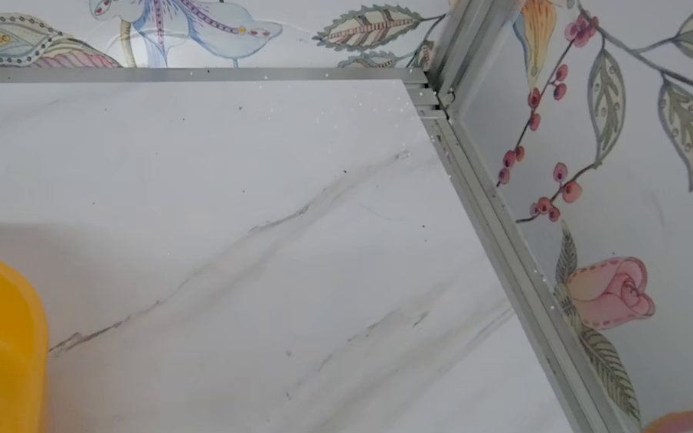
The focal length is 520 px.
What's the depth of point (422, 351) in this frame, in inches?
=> approx. 13.1 in
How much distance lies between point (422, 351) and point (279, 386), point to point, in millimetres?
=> approx. 96 mm
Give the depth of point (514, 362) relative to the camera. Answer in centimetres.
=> approx. 34.6 cm
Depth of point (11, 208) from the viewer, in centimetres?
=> approx. 30.8 cm
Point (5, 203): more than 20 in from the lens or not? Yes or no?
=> no
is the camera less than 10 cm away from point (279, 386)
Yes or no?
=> no
